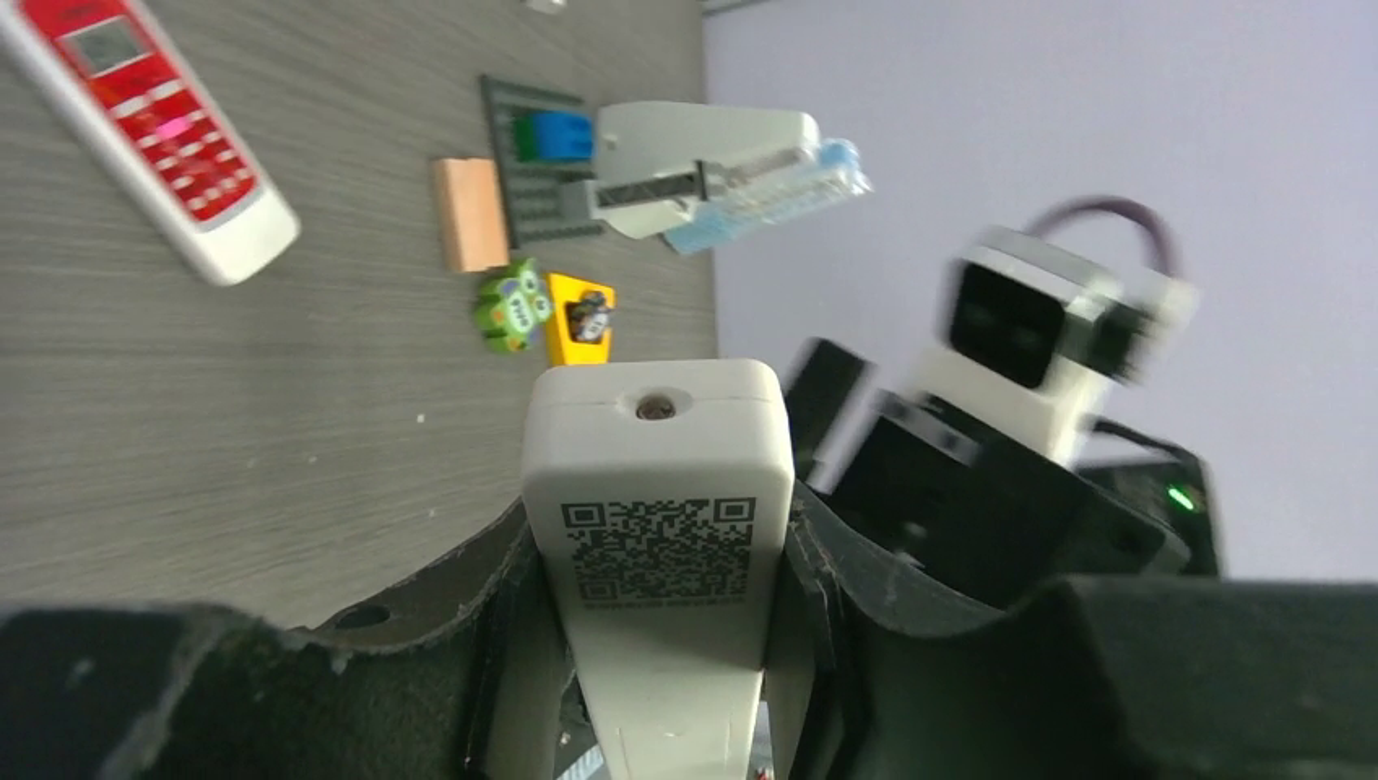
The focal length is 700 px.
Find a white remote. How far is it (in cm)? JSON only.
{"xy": [93, 49], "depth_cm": 28.0}
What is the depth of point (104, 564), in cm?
29.0
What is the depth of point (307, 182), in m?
0.38
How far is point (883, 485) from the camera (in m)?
0.25
